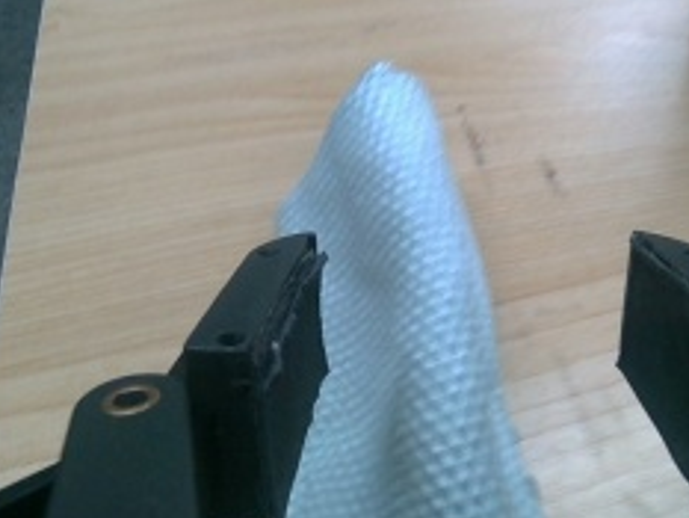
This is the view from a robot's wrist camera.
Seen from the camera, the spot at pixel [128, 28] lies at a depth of 26.6 centimeters.
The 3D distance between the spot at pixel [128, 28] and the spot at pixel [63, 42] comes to 2.5 centimeters.
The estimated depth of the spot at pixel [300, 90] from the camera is 23.6 centimeters.
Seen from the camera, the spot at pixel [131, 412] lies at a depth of 6.7 centimeters.
